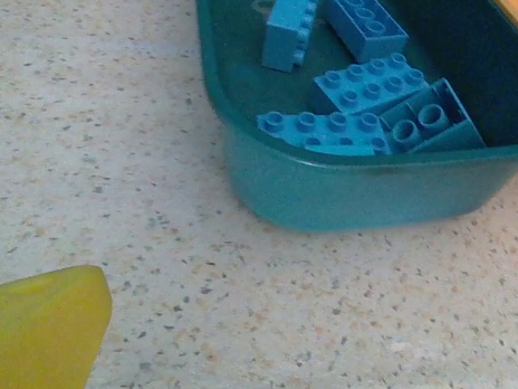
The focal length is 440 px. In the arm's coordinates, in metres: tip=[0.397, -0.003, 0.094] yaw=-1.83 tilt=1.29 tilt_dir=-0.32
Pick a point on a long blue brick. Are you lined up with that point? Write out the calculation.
Long blue brick: pixel (372, 35)
Going straight down, the gripper lands: below the image
Gap right in the image ≈ 0.042 m
Gap up in the image ≈ 0.203 m
Image right, in the arm's axes = (cos(yaw), sin(yaw)) = (cos(-1.83), sin(-1.83)) = (-0.256, -0.967)
Image up, in the arm's axes = (-sin(yaw), cos(yaw)) = (0.967, -0.256)
Move = gap right * image right + gap up * image up = 0.042 * (-0.256, -0.967) + 0.203 * (0.967, -0.256) = (0.186, -0.093) m
Target = tip + move = (0.397, -0.003) + (0.186, -0.093) = (0.583, -0.096) m
Distance to move = sqrt(0.186^2 + (-0.093)^2) = 0.208 m
Lined up (within 0.02 m)? 0.208 >= 0.02, so no
